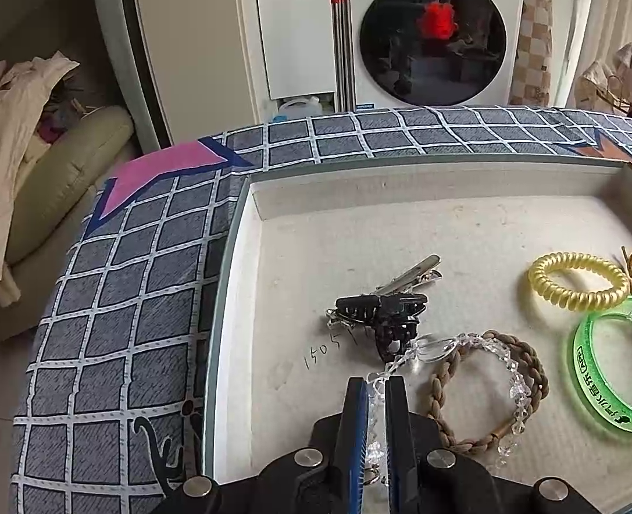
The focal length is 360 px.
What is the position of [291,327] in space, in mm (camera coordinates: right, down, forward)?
(-12, 34, 175)

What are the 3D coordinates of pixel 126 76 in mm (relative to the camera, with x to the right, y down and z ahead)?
(-538, -500, 799)

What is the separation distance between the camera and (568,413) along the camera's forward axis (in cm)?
11.6

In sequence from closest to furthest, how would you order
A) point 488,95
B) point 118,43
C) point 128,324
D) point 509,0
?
point 128,324 → point 118,43 → point 509,0 → point 488,95

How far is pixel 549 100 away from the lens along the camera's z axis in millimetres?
1114

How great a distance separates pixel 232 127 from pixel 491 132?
2.562ft

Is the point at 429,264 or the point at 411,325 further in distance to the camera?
the point at 429,264

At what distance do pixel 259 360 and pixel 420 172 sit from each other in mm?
149

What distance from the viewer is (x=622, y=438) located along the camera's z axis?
100 mm

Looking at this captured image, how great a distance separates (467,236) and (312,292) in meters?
0.10

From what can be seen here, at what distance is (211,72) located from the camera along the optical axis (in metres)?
0.81

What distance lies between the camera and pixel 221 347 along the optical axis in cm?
14.0

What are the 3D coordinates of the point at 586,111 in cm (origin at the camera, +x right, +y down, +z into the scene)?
(33.5, -20.3, 33.9)

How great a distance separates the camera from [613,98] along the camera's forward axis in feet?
2.22

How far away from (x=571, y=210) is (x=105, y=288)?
34.0 cm

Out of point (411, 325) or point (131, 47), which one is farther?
point (131, 47)

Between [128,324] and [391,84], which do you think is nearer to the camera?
[128,324]

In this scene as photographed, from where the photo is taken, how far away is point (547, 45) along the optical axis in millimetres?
974

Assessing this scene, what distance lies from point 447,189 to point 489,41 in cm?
111.5

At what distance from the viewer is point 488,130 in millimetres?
310

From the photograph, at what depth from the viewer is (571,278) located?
16.8 cm

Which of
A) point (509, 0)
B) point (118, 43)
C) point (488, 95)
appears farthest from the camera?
point (488, 95)

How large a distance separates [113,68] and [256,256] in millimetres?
953
